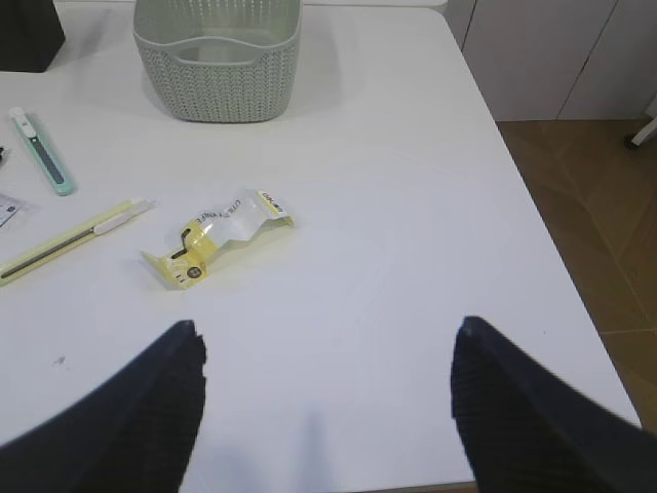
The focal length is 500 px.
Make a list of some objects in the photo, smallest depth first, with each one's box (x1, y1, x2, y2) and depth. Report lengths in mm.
1. clear plastic packet: [142, 190, 294, 289], 388 mm
2. yellow pen: [0, 200, 154, 286], 408 mm
3. clear plastic packet: [0, 193, 35, 235], 410 mm
4. teal utility knife: [9, 108, 75, 195], 458 mm
5. black box: [0, 0, 65, 72], 516 mm
6. gray plastic basket: [134, 0, 301, 122], 575 mm

